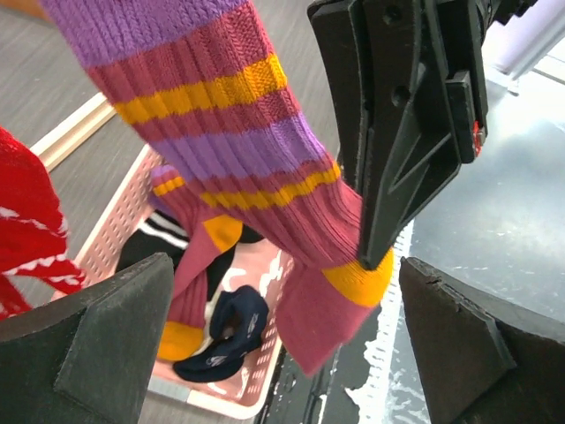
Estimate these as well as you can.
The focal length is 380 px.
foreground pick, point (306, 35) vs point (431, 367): Point (431, 367)
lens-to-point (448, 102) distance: 18.1 centimeters
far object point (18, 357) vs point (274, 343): Point (274, 343)
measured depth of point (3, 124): 49.4 centimeters
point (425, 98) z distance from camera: 18.3 centimeters
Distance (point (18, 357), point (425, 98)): 18.2 centimeters
